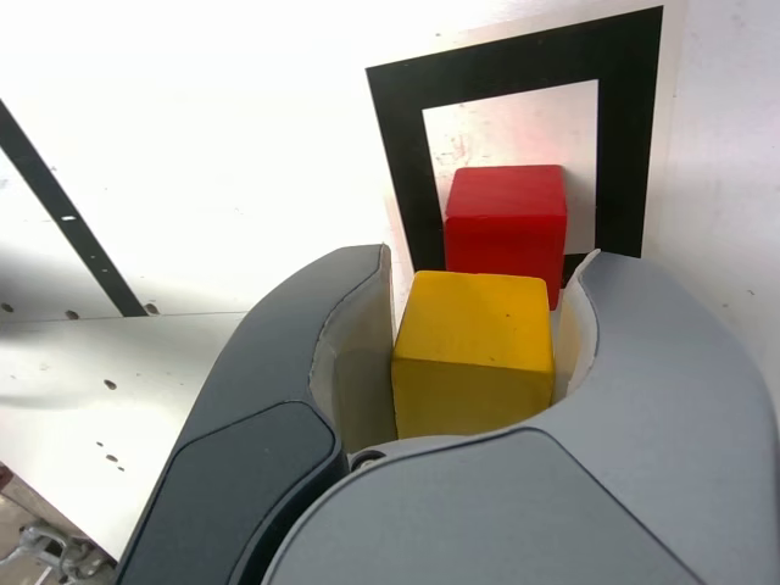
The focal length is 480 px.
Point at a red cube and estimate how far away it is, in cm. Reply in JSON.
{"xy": [507, 230], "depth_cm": 15.6}
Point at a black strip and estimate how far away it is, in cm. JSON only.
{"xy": [66, 221], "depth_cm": 25.2}
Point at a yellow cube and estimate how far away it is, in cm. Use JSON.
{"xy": [473, 351], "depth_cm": 11.4}
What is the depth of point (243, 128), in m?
0.198
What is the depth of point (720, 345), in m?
0.073
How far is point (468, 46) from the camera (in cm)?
16.2
